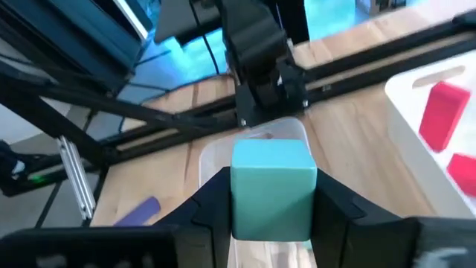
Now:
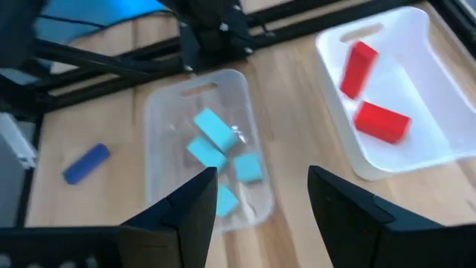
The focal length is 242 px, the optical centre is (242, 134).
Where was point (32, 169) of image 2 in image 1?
[88, 220]
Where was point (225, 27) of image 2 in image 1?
[281, 81]
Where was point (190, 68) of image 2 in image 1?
[244, 122]
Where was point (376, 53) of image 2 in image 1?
[468, 93]
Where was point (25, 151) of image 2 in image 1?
[87, 201]
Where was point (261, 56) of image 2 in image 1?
[319, 109]
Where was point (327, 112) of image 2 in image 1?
[405, 168]
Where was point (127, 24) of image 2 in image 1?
[189, 87]
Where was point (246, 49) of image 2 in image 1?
[303, 102]
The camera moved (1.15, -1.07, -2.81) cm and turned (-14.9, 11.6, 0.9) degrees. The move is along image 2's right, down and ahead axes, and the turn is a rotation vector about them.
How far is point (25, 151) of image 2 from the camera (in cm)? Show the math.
In image 1: (87, 201)
Lens distortion: small
Without the rotation = (87, 201) rotated by (14.9, -11.6, -0.9) degrees = (16, 145)
Shift in x = 16 - 25 = -9 px, too small to triangulate
Depth by eye ≈ 41.6 cm
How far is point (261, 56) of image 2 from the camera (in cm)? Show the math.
In image 1: (319, 109)
Lens distortion: small
Without the rotation = (319, 109) rotated by (14.9, -11.6, -0.9) degrees = (270, 44)
Shift in y = 44 - 56 = -12 px
Pixels from centre = 44 - 134 = -90 px
Depth = (focal length * move down - pixels from centre * move ahead) / shift = (242 * (-1.07) - (-90) * (-2.81)) / (-12) = (-258.94 - 252.9) / (-12) = -511.84 / (-12) = 42.7 cm
